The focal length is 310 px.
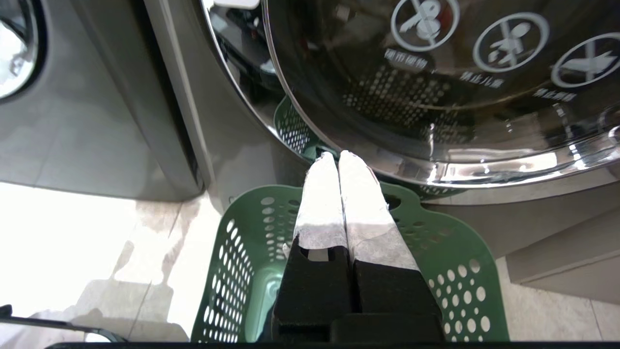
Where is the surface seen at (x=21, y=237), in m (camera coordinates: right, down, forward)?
(-0.615, 0.126, 0.646)

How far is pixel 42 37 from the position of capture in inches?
13.64

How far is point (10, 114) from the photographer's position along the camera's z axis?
0.471 meters

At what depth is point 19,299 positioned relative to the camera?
58.8cm

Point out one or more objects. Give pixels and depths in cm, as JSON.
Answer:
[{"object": "basket", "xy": [232, 252], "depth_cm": 48.1}]

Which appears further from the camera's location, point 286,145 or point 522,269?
point 522,269

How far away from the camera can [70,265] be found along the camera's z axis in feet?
2.065

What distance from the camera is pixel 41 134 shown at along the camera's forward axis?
513mm

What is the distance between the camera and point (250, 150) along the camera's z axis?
0.448 m

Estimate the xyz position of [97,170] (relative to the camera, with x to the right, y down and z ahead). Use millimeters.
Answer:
(-428, -13, 610)

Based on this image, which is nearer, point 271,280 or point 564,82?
point 564,82

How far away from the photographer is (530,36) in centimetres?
24.8

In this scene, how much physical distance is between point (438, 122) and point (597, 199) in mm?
304

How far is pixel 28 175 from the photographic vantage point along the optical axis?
0.654 meters

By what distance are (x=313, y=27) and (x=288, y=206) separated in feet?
0.916

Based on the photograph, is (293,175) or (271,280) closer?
(293,175)

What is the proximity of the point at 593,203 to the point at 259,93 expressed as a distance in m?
0.500

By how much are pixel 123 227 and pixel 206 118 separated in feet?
1.424
